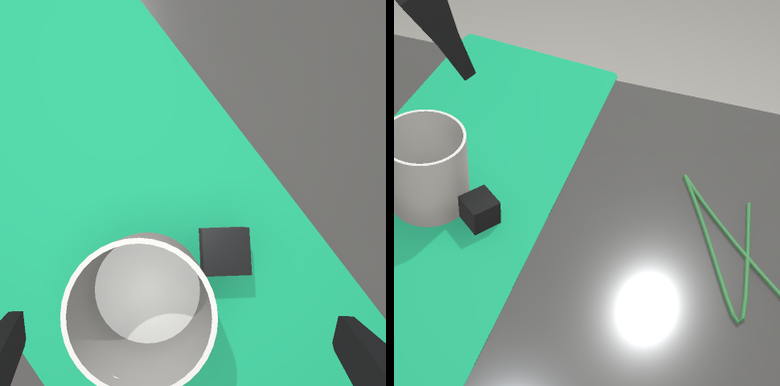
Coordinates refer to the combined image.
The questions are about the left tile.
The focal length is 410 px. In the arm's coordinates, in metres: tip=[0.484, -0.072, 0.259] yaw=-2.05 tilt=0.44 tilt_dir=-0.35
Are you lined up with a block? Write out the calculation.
Block: at (225, 251)
Where the gripper would land: (173, 258)
Gap right in the image ≈ 0.034 m
Gap up in the image ≈ 0.008 m
Image right, in the arm's axes = (cos(yaw), sin(yaw)) = (cos(-2.05), sin(-2.05)) = (-0.461, -0.887)
Image up, in the arm's axes = (-sin(yaw), cos(yaw)) = (0.887, -0.461)
Move = gap right × image right + gap up × image up = 0.034 × (-0.461, -0.887) + 0.008 × (0.887, -0.461) = (-0.009, -0.034) m
Target = tip + move = (0.484, -0.072) + (-0.009, -0.034) = (0.475, -0.106) m
Length of the move = √((-0.009)² + (-0.034)²) = 0.035 m
Lined up (within 0.02 m)? 0.035 ≥ 0.02, so no
